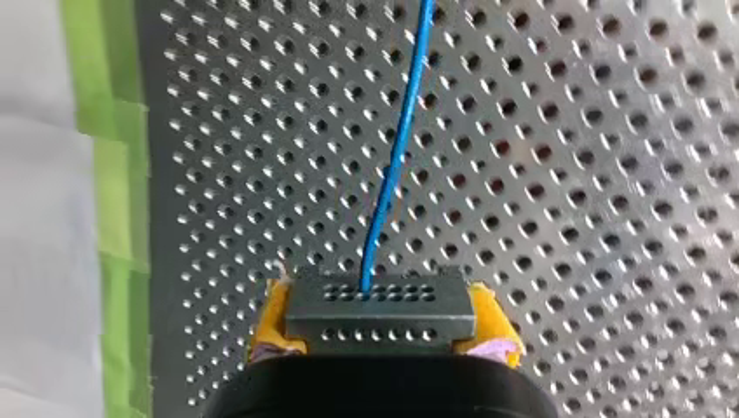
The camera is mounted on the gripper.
- Which is nearer in depth, the point at <340, 256> or the point at <640, 251>?
- the point at <640, 251>
- Which is nearer in depth, the point at <6, 96> or the point at <382, 159>?
- the point at <382, 159>
- Which is nearer in depth, the point at <680, 317> or the point at <277, 270>?
- the point at <680, 317>
- Please tell me the depth of the point at <433, 265> as seen from the camera. Roughly is fine.
- approximately 30 centimeters
- Kindly provide the distance between the point at <382, 159> and the point at <433, 265>. Roughly is fine.
- approximately 7 centimeters
- How far is the point at <6, 96> located from the point at <277, 270>? Roughly is fine.
- approximately 21 centimeters
